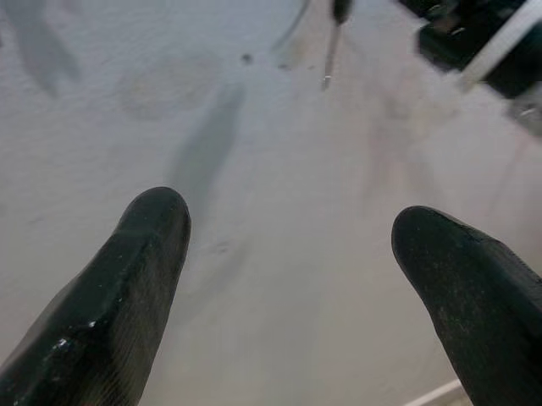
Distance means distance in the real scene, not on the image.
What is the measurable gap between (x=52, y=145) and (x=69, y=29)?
82 millimetres

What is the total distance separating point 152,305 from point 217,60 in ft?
0.798

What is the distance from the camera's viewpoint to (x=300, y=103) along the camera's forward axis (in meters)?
0.320

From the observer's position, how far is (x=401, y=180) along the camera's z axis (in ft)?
1.406

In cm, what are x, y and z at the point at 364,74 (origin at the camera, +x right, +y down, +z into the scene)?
(8.7, -12.5, 33.2)

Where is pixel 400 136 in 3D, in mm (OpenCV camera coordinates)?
(145, -77, 393)

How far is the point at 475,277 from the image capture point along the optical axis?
0.069 meters

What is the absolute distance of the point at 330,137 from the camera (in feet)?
1.156

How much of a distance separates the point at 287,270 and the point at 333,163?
0.464ft

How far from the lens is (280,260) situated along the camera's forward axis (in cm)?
40.5

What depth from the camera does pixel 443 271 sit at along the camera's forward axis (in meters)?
0.080

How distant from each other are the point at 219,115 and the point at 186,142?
3.7 cm

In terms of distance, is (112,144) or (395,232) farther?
(112,144)

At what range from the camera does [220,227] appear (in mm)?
348

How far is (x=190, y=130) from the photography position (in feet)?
0.951

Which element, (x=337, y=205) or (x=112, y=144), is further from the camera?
(x=337, y=205)

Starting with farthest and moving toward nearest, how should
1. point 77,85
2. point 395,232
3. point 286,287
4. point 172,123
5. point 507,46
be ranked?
point 286,287
point 172,123
point 77,85
point 507,46
point 395,232

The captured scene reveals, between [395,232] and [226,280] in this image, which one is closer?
[395,232]

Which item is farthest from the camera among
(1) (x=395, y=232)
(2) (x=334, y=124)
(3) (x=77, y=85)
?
(2) (x=334, y=124)

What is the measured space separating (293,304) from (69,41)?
36.9 cm

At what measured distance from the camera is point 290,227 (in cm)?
38.8

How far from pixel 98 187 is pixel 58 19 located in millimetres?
121

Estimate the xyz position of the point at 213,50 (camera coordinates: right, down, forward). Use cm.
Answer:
(-4.8, -12.1, 26.8)
